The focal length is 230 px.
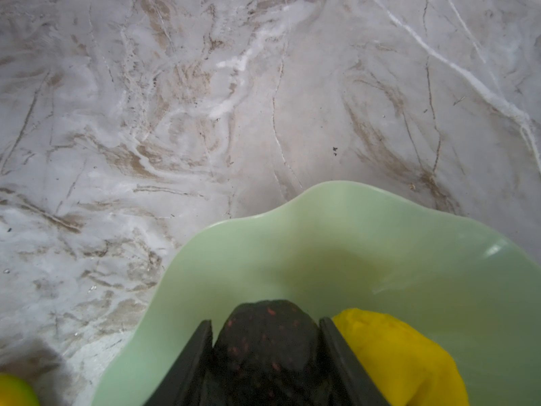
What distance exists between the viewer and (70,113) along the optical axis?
18.4 cm

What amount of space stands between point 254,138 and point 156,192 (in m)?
0.085

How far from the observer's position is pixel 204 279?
11.4 cm

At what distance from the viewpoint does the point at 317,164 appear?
0.588ft

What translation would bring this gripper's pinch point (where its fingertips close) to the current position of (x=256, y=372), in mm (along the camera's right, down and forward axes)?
(-1, -1, -25)

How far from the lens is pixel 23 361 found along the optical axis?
0.147 meters

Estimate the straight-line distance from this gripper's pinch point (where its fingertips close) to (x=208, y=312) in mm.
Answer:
35

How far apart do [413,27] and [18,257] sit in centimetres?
36.6

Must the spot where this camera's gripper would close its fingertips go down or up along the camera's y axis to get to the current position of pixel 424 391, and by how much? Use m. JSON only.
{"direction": "down", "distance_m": 0.020}

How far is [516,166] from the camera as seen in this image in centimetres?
18.2

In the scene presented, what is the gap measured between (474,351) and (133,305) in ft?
0.670

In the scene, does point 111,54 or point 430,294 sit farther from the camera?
point 111,54

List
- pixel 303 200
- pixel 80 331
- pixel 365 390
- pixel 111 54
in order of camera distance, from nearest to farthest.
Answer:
pixel 365 390
pixel 303 200
pixel 80 331
pixel 111 54

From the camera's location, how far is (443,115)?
0.190m

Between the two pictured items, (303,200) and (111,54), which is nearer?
(303,200)

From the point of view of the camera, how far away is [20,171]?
17.3 cm

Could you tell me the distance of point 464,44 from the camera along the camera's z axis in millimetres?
205

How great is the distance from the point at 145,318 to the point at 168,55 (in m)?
0.200

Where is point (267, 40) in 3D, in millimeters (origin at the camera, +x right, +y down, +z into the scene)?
(-3, -137, 203)

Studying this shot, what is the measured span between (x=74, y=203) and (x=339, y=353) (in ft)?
0.657

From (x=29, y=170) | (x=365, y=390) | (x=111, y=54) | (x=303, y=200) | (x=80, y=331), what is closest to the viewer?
(x=365, y=390)

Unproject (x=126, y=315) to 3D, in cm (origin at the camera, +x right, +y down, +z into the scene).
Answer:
(-9.8, 7.1, 15.4)

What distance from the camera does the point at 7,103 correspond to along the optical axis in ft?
0.606

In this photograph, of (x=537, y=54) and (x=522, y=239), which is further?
(x=537, y=54)

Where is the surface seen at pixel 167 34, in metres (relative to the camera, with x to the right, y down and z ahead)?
(-0.093, -0.142, 0.202)

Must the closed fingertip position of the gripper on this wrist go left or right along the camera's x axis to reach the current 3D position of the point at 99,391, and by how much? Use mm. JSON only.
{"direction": "left", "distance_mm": 68}

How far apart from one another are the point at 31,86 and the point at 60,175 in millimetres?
85
